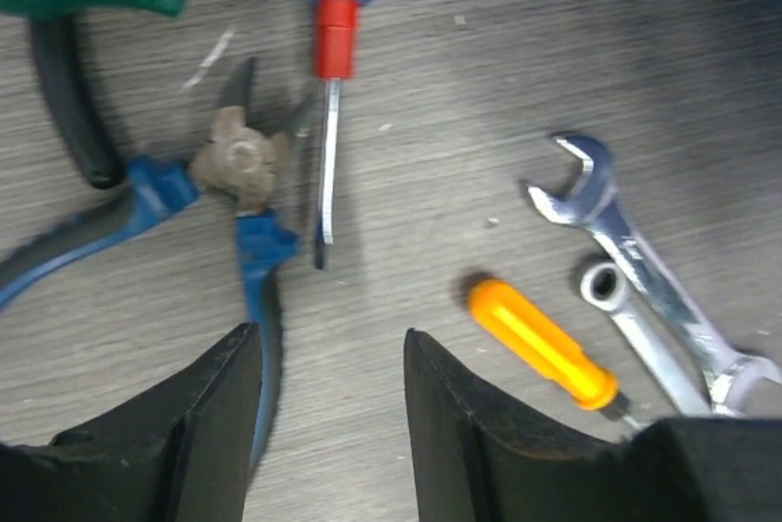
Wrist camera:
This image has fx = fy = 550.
**Based on the photo, which is farther from the gripper's fingertips: the curved black handle at pixel 68,99 or the blue-handled pliers at pixel 239,167?**
the curved black handle

**is the robot hand on the right or left of the orange-handled screwdriver at pixel 545,343 in this shot?**
left

**What vertical direction in the picture is the orange-handled screwdriver at pixel 545,343 from the blue-handled pliers at pixel 239,167, up or down?**
down

**The orange-handled screwdriver at pixel 545,343 stays where it is. Does the red-and-blue-handled screwdriver at pixel 336,24 need to be moved left or right to reach it?**
right

**Does pushing the gripper 5 centimetres ahead make its fingertips overshoot the red-and-blue-handled screwdriver at pixel 336,24?**
no

**To land on the orange-handled screwdriver at pixel 545,343, should the red-and-blue-handled screwdriver at pixel 336,24 move up or down on screen?**
down

**Will moving the gripper forward by 6 centimetres overshoot the orange-handled screwdriver at pixel 545,343 at the fingertips?**
yes

